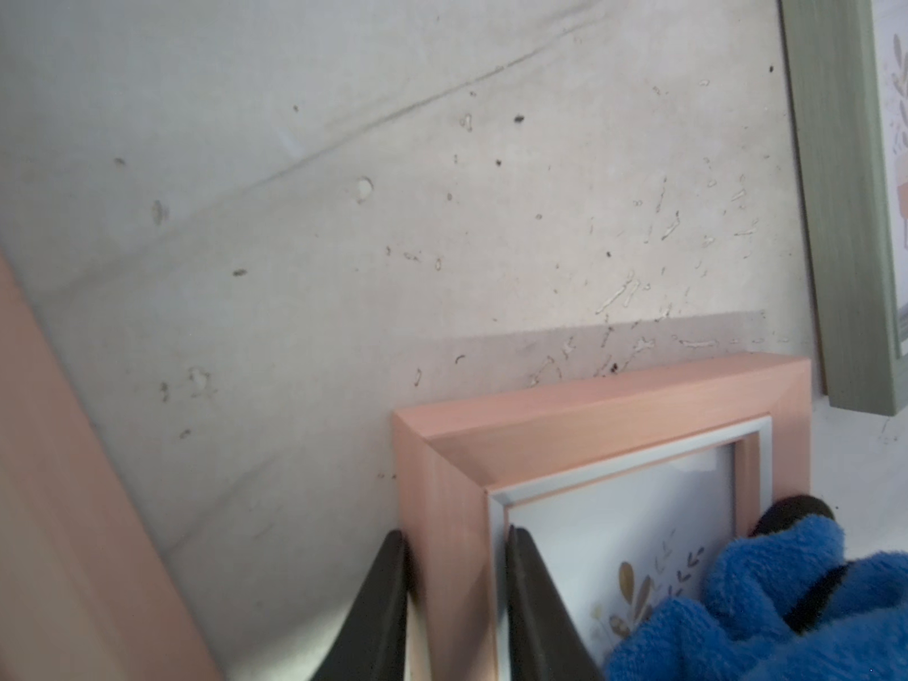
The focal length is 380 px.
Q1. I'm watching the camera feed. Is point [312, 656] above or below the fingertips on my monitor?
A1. below

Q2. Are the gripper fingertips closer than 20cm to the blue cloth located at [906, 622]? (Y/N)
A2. Y

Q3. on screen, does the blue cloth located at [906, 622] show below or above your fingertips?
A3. below

